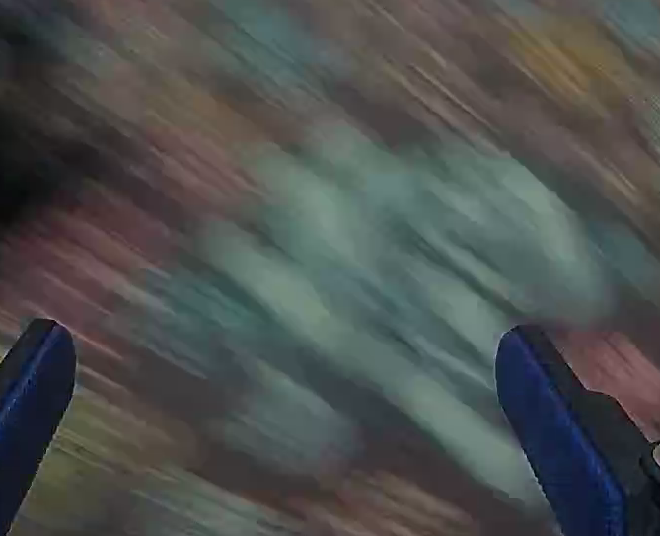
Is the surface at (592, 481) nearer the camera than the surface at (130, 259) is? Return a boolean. true
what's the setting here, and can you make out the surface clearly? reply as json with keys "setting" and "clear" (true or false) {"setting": "unclear, just streaks of muted colour from motion blur", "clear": false}
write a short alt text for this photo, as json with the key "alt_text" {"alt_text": "two blue and black gripper fingers in front of a heavily motion-blurred, multicoloured background"}
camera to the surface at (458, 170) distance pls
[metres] about 0.216 meters
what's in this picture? a wrist camera view with two blue-tipped gripper fingers at the bottom and a very blurry scene of pale green, reddish and brown streaks behind them.
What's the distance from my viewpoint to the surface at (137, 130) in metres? about 0.223 meters
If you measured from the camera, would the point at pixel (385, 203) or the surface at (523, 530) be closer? the surface at (523, 530)
